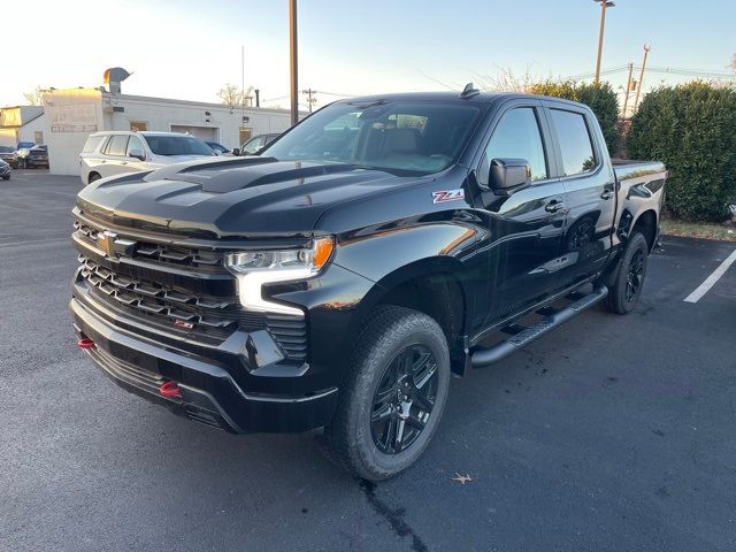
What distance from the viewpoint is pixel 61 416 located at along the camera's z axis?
339cm

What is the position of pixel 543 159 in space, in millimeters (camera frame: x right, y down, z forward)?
(1229, -818, 3877)

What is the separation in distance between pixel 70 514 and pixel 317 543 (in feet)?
3.80

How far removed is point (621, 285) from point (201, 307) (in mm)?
4510

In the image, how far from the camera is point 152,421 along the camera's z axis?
3.36m

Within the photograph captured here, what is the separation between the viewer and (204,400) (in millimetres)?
2307

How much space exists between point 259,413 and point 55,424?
1778 millimetres

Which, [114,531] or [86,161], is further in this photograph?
[86,161]

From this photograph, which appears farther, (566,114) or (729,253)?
(729,253)

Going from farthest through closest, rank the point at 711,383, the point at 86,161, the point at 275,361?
the point at 86,161 > the point at 711,383 > the point at 275,361

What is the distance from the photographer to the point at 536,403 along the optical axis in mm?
3766

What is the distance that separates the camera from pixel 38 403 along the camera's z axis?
11.6ft

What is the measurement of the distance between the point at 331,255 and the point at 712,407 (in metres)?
3.04

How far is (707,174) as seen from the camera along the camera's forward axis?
37.3 ft

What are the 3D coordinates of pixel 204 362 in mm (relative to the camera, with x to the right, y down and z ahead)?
(-679, 360, 2293)

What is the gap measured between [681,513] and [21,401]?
152 inches

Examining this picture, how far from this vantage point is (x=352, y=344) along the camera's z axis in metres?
2.42

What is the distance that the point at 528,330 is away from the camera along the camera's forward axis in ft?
12.6

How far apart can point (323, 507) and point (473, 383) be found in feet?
5.70

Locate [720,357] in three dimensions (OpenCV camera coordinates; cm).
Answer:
(297, 68, 466)

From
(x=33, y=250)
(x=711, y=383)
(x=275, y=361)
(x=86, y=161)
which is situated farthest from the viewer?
(x=86, y=161)

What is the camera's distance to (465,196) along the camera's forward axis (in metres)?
3.02
